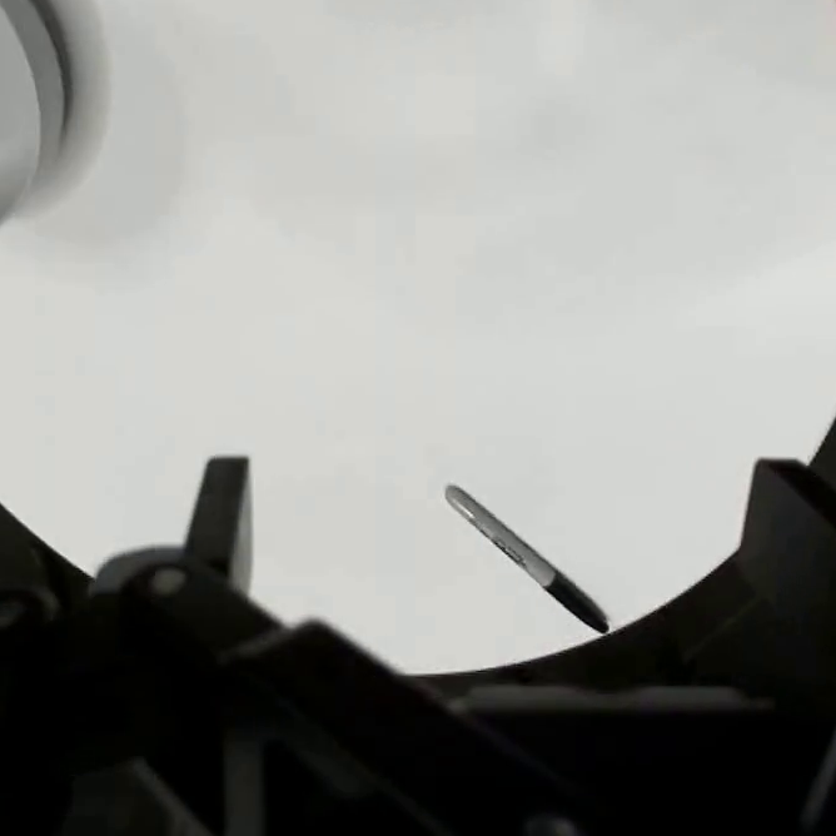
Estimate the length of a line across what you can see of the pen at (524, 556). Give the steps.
Actual size ~ 14.0 cm
Endpoints: (446, 489), (610, 630)
Size in pixels = sqrt((610 - 446)**2 + (630 - 489)**2) = 216 px
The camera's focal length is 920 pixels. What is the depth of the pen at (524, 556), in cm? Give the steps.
Depth = focal length * actual size / size in pixels = 920 * 14.0 / 216 = 59.6 cm
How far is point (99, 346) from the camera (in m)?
0.589
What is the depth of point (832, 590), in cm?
13.2
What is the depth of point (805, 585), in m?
0.139
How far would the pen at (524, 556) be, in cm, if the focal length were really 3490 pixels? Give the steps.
Depth = focal length * actual size / size in pixels = 3490 * 14.0 / 216 = 226.2 cm
